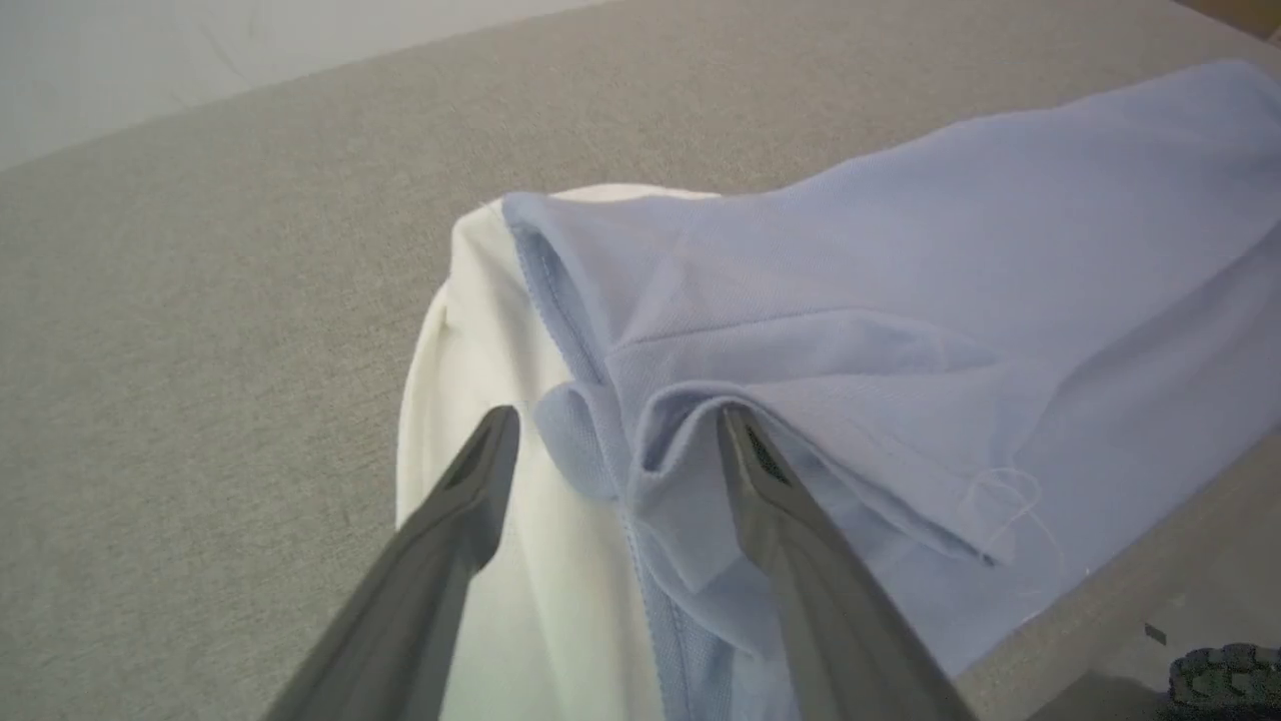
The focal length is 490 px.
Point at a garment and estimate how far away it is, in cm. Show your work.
Position in the image: (927, 301)
Edge pixels: (888, 150), (980, 646)
Size in the image = √((980 - 888)² + (646 - 150)²) = 504 px
Physical size ≈ 19.2 cm
Distance from the camera = focal length · physical size / size in the image = 490 · 19.2 / 504 = 18.7 cm
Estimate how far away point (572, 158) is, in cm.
24.3
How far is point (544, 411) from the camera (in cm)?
13.4
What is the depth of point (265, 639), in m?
0.14
